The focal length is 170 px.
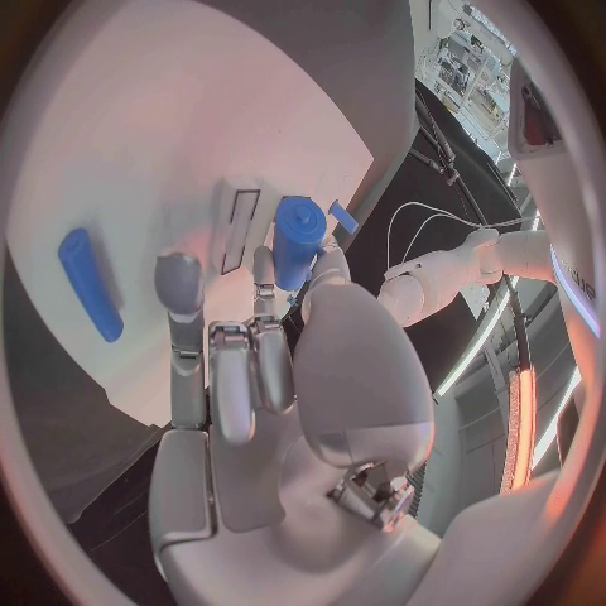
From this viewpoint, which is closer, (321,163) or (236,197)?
(236,197)

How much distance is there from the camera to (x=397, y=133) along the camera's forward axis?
247 mm

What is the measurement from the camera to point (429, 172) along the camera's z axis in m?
0.48

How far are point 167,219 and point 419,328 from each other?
120.9cm

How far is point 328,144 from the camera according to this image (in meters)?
0.13

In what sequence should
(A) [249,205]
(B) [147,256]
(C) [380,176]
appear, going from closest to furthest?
(B) [147,256] → (A) [249,205] → (C) [380,176]

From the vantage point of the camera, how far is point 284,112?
0.08 metres

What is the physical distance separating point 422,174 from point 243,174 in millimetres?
762

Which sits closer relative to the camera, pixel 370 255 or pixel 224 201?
pixel 224 201

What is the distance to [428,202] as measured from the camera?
527 millimetres

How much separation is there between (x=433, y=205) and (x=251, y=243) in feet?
2.52

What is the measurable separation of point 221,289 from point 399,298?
0.996ft

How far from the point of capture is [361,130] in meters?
0.15

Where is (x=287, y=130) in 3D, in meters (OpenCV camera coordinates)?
(-0.006, -0.088, 0.088)

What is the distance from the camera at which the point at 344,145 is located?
0.15 meters

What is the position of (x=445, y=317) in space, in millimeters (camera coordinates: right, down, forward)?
(935, 73, 836)

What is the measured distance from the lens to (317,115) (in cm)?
9.5

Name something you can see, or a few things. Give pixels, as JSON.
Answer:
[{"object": "longer bar", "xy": [90, 283]}, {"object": "short blue cylinder", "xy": [297, 241]}]
